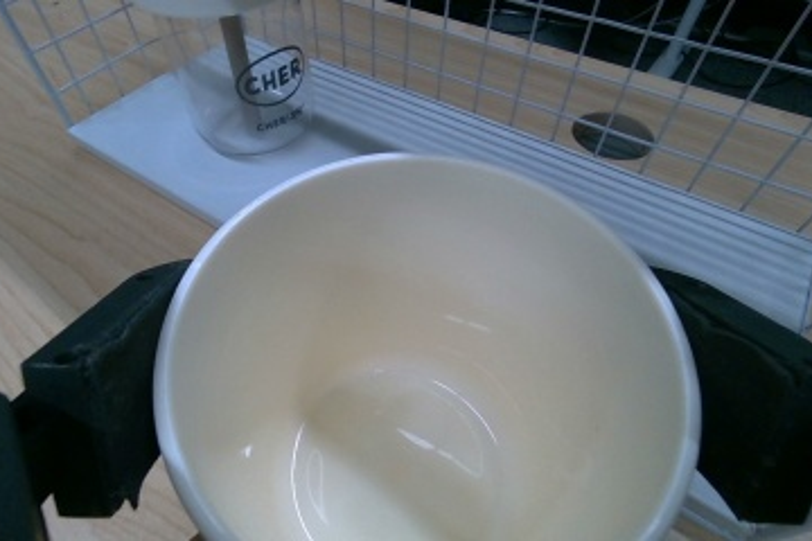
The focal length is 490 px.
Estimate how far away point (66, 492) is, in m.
0.067
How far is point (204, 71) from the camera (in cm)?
23.3
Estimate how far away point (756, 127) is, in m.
0.310
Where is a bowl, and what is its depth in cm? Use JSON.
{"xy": [425, 373], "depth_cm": 12.7}
